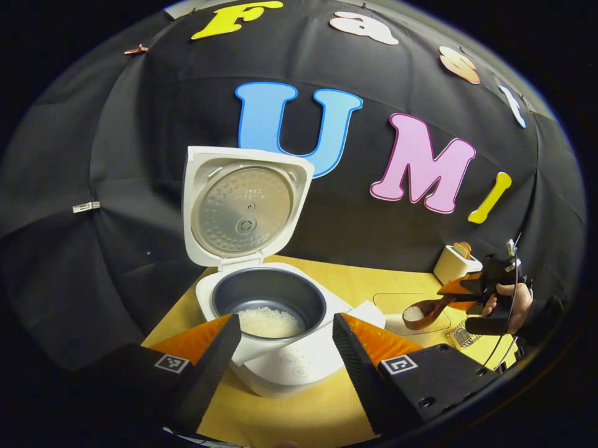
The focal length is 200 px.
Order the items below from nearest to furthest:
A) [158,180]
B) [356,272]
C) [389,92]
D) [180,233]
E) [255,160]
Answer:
[255,160], [389,92], [158,180], [180,233], [356,272]

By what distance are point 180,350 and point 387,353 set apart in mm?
109

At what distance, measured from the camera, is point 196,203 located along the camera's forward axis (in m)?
0.262

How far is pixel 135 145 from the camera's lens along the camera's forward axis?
1.387ft

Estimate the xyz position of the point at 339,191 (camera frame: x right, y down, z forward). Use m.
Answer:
(0.116, -0.104, 0.553)

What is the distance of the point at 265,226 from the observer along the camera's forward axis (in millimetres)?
384

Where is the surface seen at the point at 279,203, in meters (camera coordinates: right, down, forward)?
(-0.037, -0.045, 0.374)

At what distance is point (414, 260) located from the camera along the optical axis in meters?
0.700

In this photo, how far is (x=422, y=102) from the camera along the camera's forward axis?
0.382 metres

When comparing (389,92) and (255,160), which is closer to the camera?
(255,160)

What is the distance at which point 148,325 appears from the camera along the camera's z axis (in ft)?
1.744

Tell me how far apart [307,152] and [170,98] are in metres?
0.460

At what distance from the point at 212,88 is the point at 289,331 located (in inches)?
27.32

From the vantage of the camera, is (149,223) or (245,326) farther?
(149,223)

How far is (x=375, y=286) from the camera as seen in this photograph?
2.078ft

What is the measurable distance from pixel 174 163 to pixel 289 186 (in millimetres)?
403

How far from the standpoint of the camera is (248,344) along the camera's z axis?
20.8 centimetres

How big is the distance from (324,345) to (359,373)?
0.143 meters

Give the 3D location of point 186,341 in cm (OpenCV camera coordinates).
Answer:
(-6.4, 7.7, 8.3)

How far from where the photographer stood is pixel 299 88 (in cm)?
39.5

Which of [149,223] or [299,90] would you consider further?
[149,223]

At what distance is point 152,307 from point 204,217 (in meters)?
0.640

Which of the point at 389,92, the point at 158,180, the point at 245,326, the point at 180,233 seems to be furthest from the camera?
the point at 180,233
